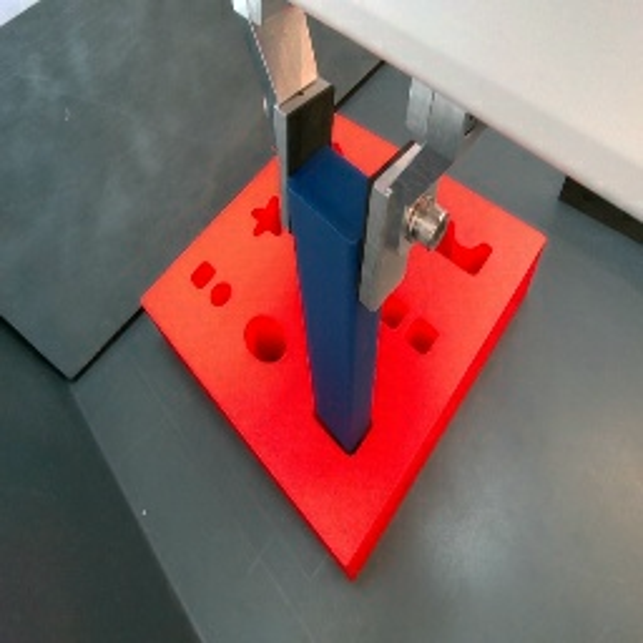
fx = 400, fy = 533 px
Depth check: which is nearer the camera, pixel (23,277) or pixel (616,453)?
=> Pixel (616,453), I think.
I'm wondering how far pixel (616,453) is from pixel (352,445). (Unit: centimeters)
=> I'd say 18.6 centimetres.
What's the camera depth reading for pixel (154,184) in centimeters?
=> Close to 38.1 centimetres.
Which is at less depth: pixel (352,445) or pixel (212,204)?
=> Pixel (352,445).
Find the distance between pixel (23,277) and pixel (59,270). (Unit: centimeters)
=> Estimated: 2.7 centimetres.
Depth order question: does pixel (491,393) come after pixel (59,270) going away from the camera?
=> Nope.
